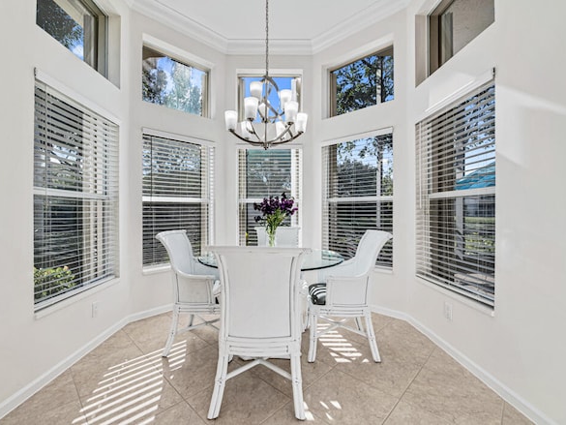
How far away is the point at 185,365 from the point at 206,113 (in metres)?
3.03

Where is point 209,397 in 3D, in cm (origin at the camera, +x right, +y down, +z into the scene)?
(-47, 118, 185)

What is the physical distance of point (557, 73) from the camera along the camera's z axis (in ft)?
5.11

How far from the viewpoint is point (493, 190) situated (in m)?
2.06

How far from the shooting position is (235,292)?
64.9 inches

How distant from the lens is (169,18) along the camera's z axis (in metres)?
3.33

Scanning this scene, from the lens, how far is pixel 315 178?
154 inches

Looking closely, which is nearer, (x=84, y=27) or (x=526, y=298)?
(x=526, y=298)

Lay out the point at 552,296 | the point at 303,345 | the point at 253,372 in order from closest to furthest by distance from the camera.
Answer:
the point at 552,296
the point at 253,372
the point at 303,345

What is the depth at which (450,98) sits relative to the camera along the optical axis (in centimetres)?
247

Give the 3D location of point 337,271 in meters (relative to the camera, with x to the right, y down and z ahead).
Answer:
(0.55, 0.60, 2.94)

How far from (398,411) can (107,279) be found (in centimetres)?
268

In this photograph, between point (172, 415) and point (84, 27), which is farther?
point (84, 27)

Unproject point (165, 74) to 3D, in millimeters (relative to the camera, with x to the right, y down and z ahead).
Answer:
(-1447, -1711, 3566)

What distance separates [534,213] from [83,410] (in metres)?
2.92

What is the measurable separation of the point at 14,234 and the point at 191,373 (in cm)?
148

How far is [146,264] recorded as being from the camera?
10.8ft

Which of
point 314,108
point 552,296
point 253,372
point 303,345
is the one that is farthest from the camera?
point 314,108

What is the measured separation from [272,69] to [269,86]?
0.98 metres

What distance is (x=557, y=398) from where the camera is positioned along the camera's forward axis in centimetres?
154

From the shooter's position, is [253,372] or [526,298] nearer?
[526,298]

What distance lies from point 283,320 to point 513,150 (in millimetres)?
1798

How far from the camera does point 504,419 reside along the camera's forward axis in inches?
65.9
